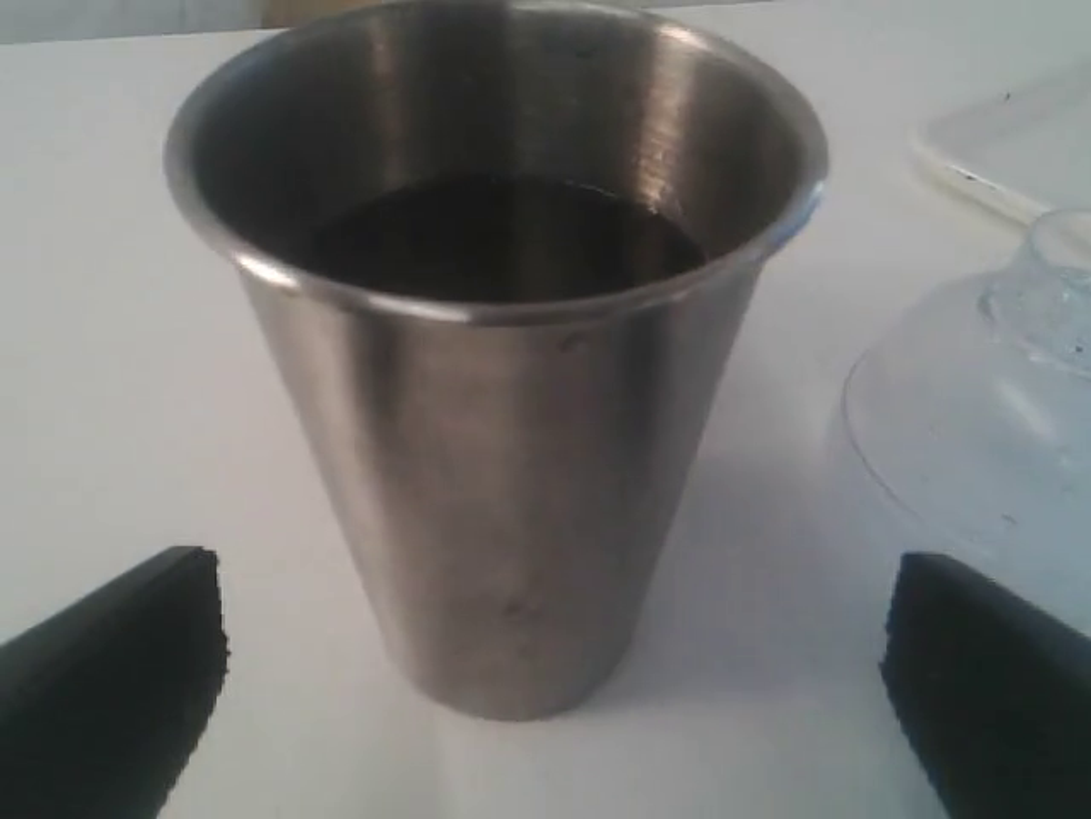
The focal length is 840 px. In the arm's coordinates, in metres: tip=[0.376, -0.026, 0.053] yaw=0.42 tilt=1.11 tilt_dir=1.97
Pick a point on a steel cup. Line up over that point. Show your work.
Steel cup: at (512, 425)
Going straight down, the gripper lands at: (533, 763)
Offset right in the picture ≈ -0.006 m
Offset up in the picture ≈ 0.005 m
Picture right, in the arm's axes = (cos(yaw), sin(yaw)) = (cos(0.42), sin(0.42)) = (0.913, 0.408)
Picture up, in the arm's axes = (-sin(yaw), cos(yaw)) = (-0.408, 0.913)
Move = offset right × picture right + offset up × picture up = -0.006 × (0.913, 0.408) + 0.005 × (-0.408, 0.913) = (-0.008, 0.002) m
Goal = tip + move = (0.376, -0.026) + (-0.008, 0.002) = (0.368, -0.024) m
Length of the move = √((-0.008)² + 0.002²) = 0.008 m
Lined up before the move (within 0.02 m)? 0.008 < 0.02, so yes
